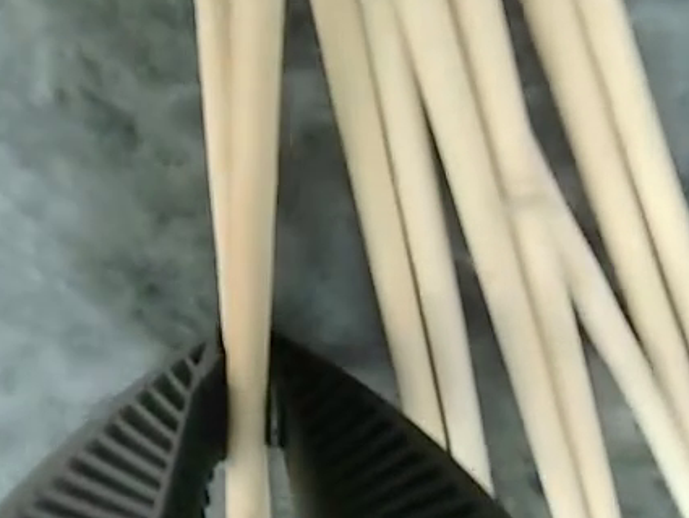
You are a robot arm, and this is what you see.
Input: How far is the held chopstick at <253, 117> from where the picture was taken? Spell it out.
Output: Four inches.
Input: Estimate the camera's range to the loose chopsticks at <495, 198>. Spell it out.
Output: Four inches.
Input: the depth at point <454, 231>? Spell it out.
Output: Four inches.
Input: How much distance separates the camera from point <676, 26>? Spell it out.
Output: Four inches.
Input: How far from the camera would you say point <243, 431> is? Spell it out.
Output: Four inches.
